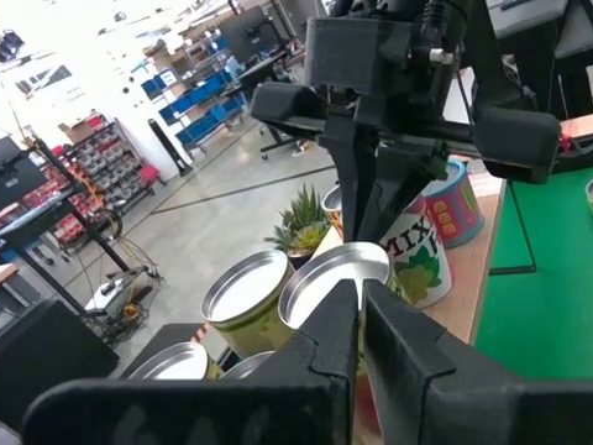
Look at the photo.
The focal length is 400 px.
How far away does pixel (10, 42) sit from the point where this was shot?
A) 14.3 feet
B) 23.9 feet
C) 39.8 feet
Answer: A)
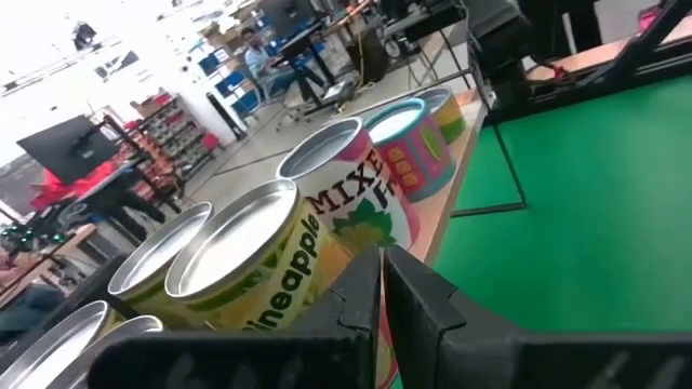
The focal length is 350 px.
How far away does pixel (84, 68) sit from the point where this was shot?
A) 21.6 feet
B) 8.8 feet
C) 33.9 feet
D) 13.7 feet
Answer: D)
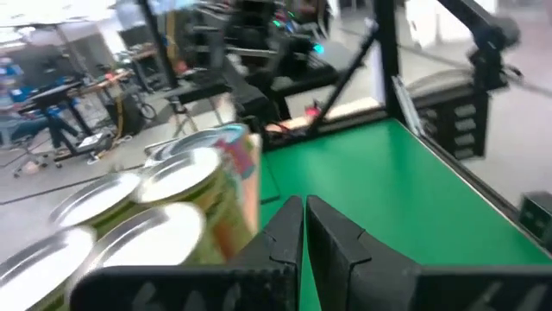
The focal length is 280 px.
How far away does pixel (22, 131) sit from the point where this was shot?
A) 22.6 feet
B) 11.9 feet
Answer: B)
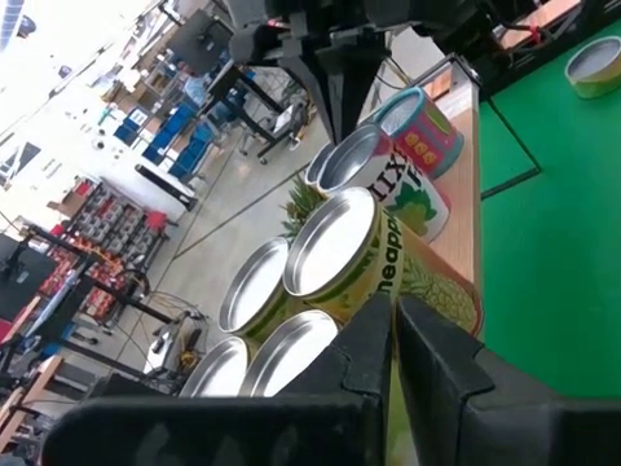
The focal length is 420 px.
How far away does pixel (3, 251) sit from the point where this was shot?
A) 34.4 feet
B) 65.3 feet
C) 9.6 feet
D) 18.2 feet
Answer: C)
